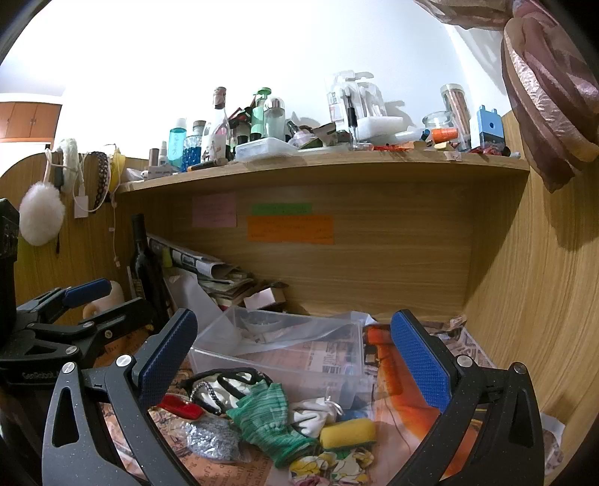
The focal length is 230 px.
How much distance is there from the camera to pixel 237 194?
0.543m

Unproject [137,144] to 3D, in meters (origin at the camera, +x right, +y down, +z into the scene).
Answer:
(-0.571, -0.379, 0.647)

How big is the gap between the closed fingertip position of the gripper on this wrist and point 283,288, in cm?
42.2

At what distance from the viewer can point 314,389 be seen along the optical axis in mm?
265

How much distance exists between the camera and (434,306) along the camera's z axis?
438 millimetres

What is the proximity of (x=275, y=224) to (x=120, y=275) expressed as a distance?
39.7cm

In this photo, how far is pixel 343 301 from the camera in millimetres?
506

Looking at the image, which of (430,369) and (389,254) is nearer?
(430,369)

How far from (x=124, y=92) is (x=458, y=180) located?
125.8 centimetres

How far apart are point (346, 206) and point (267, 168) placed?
23.5 centimetres

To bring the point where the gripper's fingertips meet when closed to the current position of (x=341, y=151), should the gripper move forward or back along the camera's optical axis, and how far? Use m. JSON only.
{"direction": "forward", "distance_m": 0.126}

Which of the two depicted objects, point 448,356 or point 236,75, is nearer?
point 448,356

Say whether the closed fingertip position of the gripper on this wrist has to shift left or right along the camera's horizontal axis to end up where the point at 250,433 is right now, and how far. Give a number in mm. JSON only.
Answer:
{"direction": "left", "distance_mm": 48}

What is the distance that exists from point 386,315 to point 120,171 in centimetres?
68.2

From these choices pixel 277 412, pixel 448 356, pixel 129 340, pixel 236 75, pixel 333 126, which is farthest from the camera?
pixel 236 75

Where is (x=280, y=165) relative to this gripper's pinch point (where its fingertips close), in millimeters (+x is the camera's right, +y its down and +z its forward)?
(-18, -141, 149)

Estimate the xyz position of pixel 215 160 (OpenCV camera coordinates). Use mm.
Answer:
(-112, -124, 301)

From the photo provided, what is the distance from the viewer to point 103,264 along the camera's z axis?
1.289ft

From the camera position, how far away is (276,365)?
37.6cm

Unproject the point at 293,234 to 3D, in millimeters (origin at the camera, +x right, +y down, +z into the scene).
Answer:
(0, -30, 517)

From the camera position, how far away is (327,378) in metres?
0.257

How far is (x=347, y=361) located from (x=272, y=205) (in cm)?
36.8

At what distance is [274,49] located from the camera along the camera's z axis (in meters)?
0.461

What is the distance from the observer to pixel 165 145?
0.429 metres

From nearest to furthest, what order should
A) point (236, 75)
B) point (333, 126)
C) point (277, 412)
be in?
point (277, 412), point (333, 126), point (236, 75)

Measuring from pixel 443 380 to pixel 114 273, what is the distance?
0.590 metres

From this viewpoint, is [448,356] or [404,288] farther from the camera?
[404,288]
